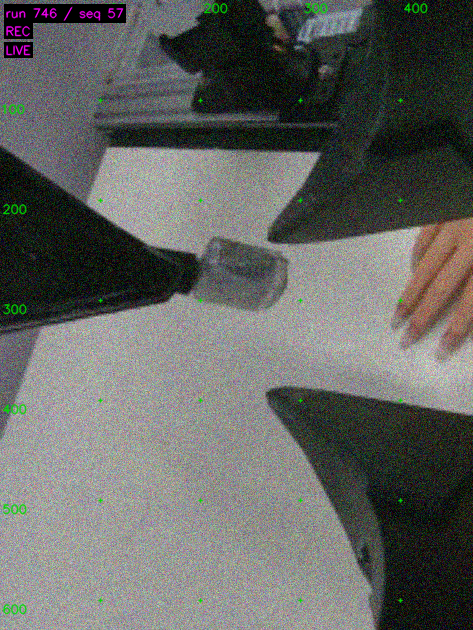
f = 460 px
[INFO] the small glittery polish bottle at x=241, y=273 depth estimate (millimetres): 158
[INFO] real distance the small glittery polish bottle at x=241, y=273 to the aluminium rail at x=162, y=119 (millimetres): 548
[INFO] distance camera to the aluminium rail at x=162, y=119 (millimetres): 630
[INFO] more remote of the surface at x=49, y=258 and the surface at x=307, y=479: surface at x=307, y=479
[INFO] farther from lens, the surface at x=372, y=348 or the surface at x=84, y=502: surface at x=84, y=502
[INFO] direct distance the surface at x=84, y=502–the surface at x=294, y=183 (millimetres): 440
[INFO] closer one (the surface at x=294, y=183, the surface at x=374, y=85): surface at x=374, y=85
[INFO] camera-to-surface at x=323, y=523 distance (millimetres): 388
